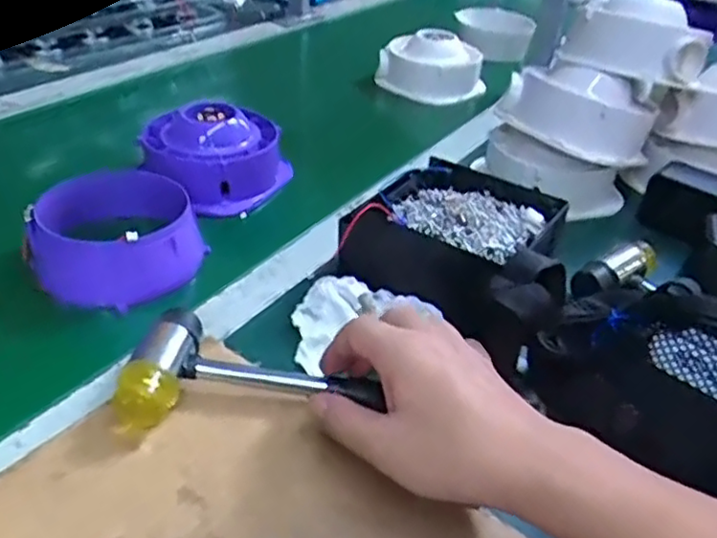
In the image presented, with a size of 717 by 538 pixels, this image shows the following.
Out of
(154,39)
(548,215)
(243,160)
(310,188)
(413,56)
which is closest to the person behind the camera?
(548,215)

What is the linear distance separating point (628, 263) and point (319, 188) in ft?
2.65

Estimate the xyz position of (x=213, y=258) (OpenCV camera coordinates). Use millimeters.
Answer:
(-291, -20, 1304)

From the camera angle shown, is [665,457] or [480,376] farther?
[665,457]

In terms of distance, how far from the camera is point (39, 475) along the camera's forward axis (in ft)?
1.12

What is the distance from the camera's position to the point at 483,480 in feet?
0.96

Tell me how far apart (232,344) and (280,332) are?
35 millimetres

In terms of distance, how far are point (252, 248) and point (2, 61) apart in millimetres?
585

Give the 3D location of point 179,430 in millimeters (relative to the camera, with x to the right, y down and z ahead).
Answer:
(-104, 94, 376)

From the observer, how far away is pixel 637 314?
37.7 cm

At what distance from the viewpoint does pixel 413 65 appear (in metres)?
0.87

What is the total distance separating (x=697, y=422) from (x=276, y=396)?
0.24m

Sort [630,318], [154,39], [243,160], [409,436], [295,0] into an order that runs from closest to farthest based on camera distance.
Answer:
1. [409,436]
2. [630,318]
3. [243,160]
4. [154,39]
5. [295,0]

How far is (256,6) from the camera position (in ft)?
3.78

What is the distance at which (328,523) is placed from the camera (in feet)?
1.11

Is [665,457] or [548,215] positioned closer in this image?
[665,457]

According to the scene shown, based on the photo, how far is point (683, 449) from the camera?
37.5cm

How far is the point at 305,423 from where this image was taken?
0.38 meters

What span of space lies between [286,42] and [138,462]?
959mm

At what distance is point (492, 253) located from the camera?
0.46 meters

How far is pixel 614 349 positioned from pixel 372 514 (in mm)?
174

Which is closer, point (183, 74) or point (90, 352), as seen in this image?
point (90, 352)

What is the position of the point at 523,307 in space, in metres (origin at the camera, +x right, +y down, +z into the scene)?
(0.098, 0.023, 0.386)
